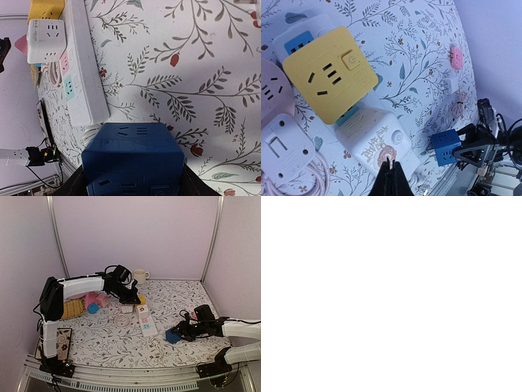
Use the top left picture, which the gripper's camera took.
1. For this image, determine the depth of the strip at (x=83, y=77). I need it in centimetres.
Approximately 16.5cm.
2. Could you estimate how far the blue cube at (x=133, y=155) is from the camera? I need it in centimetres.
Estimated at 7.3cm.
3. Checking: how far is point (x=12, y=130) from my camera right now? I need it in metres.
Around 0.568m.
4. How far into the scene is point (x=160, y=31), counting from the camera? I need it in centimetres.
Roughly 11.2cm.
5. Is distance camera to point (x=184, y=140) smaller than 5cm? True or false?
false
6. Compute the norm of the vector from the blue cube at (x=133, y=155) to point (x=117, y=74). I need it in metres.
Estimated: 0.106m.
